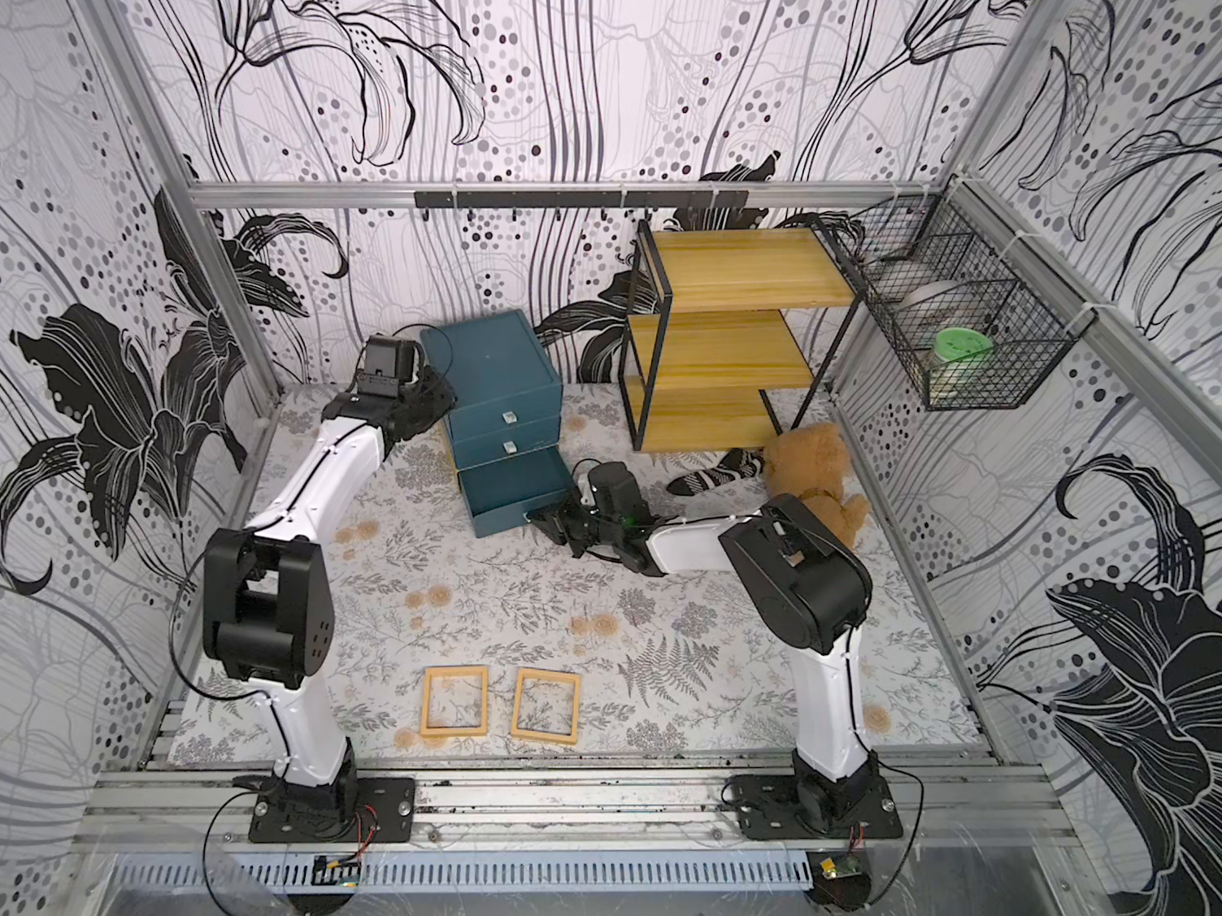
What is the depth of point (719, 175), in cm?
94.3
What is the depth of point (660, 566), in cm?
75.6
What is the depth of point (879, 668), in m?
0.863
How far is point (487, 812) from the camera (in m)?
0.764
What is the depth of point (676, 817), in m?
0.753
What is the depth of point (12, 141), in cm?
63.5
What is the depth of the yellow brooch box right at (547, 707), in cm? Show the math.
True size ≈ 9.3 cm
Endpoints: (514, 707), (580, 707)
Size in the image = 580 - 514 = 66 px
Focal length ≈ 590 px
Distance = focal length × true size / size in the image = 590 × 9.3 / 66 = 83.1 cm
